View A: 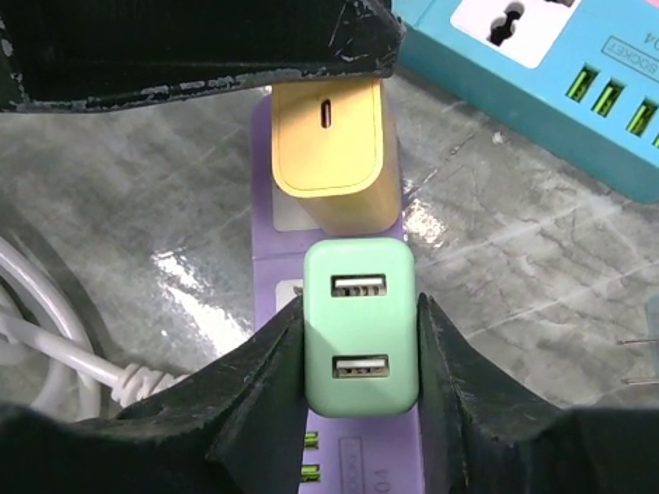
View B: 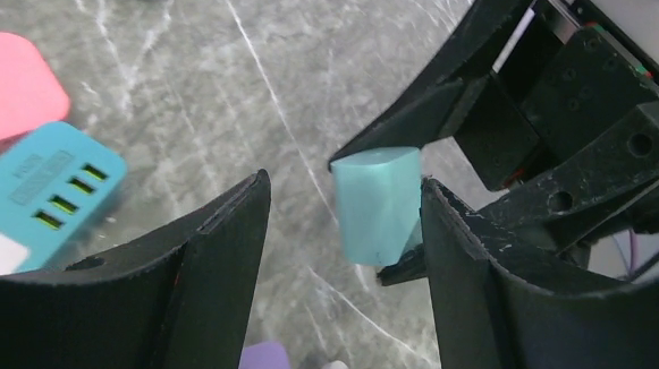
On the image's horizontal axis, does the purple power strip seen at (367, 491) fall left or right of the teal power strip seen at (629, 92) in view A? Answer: left
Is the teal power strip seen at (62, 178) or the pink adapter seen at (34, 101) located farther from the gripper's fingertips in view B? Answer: the pink adapter
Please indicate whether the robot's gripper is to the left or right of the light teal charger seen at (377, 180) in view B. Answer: left
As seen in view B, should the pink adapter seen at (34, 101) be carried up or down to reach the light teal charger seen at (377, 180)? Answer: down
